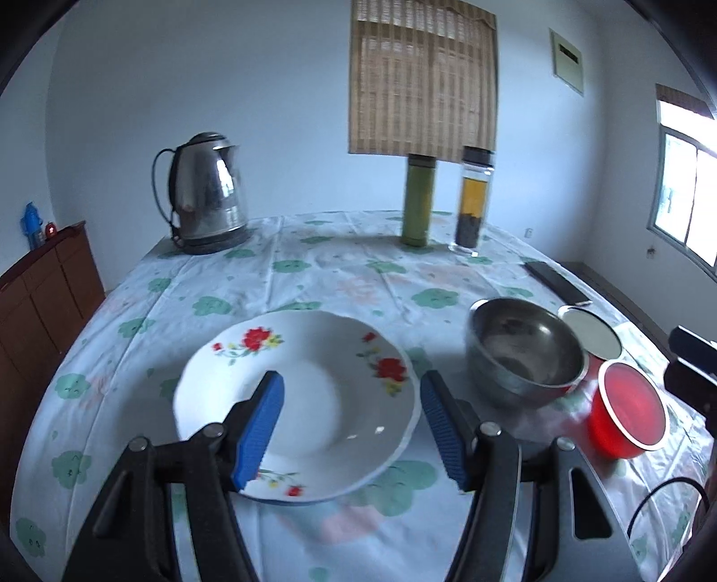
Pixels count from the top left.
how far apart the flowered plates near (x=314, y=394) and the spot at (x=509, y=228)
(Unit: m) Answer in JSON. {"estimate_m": 2.488}
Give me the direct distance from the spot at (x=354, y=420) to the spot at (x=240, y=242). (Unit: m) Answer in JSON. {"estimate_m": 0.464}
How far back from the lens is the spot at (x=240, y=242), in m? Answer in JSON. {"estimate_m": 0.532}
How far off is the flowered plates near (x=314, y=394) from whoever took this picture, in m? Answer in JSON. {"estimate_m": 0.221}
